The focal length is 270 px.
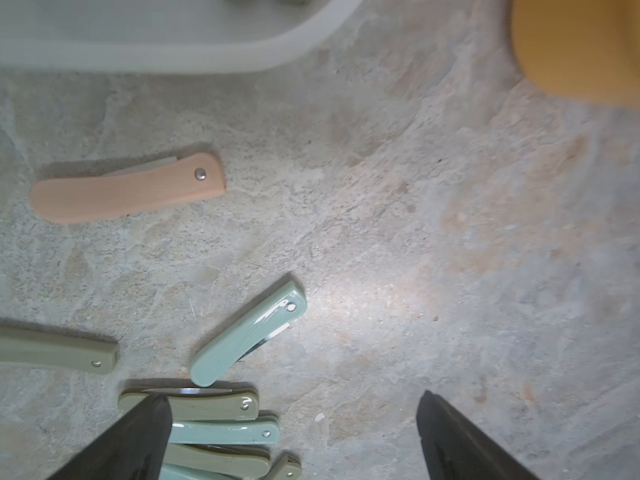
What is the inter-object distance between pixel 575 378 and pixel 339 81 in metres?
0.292

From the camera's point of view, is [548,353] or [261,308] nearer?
[261,308]

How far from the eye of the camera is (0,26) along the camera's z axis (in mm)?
106

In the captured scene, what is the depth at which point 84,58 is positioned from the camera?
4.49 inches

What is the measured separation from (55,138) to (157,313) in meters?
0.104

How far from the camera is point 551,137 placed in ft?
0.554

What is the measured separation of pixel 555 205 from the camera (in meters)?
0.184

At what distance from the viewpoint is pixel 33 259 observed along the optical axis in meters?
0.142

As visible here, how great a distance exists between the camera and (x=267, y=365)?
190mm

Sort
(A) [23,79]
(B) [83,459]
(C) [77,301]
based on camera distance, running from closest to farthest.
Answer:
(B) [83,459] → (A) [23,79] → (C) [77,301]

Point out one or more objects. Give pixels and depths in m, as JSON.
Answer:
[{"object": "peach-pink knife", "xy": [126, 188], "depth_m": 0.131}]

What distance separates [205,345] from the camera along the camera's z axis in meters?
0.174

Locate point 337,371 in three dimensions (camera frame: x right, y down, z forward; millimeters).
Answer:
(12, 93, 201)

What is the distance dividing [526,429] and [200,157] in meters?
0.340

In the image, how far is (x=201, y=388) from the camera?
18.5 cm

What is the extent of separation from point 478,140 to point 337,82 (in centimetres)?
8.6

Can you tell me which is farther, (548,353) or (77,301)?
(548,353)

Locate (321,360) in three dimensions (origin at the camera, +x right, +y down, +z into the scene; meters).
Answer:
(0.001, 0.084, 0.196)
